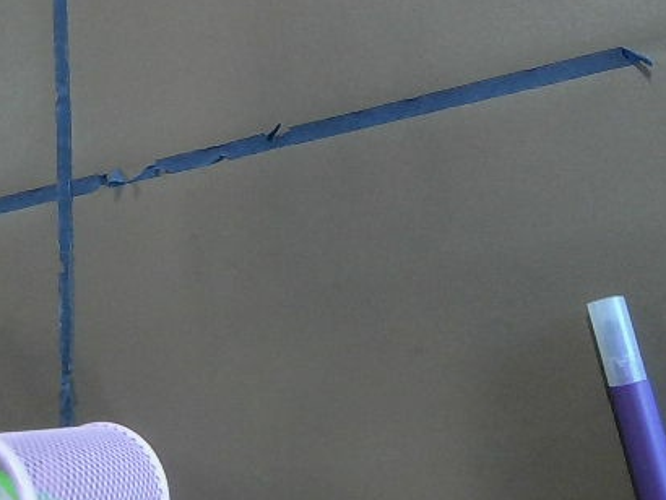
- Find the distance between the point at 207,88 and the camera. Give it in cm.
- 41.1 centimeters
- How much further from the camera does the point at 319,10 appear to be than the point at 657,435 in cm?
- 9.7 centimeters
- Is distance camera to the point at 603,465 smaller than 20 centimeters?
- Nope
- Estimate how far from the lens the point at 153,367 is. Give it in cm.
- 39.3 centimeters
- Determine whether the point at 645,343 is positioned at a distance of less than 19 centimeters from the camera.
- Nope
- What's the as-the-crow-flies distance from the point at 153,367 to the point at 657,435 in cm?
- 24.0 centimeters
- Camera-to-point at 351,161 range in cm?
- 37.5 centimeters
